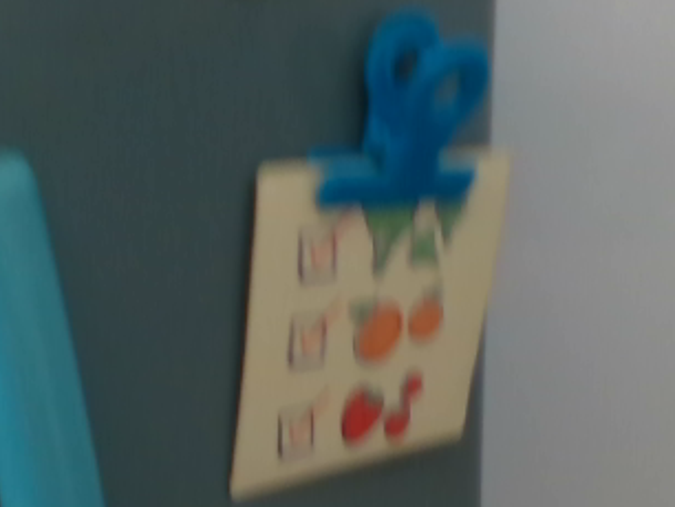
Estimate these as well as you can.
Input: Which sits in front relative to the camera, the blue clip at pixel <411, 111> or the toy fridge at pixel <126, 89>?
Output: The toy fridge.
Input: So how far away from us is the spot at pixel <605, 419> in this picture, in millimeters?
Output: 651 millimeters.
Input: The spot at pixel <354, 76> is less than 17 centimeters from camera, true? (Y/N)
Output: N.
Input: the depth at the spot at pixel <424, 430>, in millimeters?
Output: 341 millimeters.
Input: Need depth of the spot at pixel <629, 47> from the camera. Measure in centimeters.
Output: 59.0 centimeters.
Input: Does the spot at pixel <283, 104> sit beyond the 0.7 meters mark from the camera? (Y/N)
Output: N.
